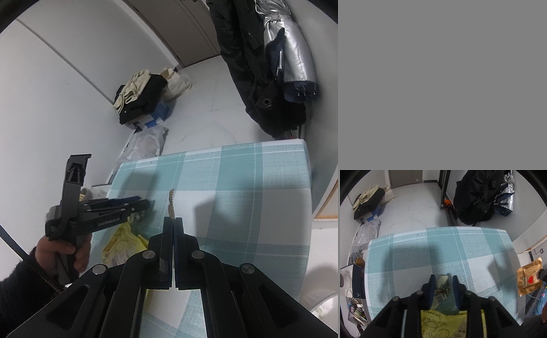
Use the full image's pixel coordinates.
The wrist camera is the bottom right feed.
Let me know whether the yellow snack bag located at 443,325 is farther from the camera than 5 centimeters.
yes
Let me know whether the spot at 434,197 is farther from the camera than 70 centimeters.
yes
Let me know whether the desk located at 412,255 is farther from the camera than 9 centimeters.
yes
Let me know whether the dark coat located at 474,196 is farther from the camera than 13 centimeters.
yes
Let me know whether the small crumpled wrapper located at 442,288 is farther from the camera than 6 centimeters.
yes
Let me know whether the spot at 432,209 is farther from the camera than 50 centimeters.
yes
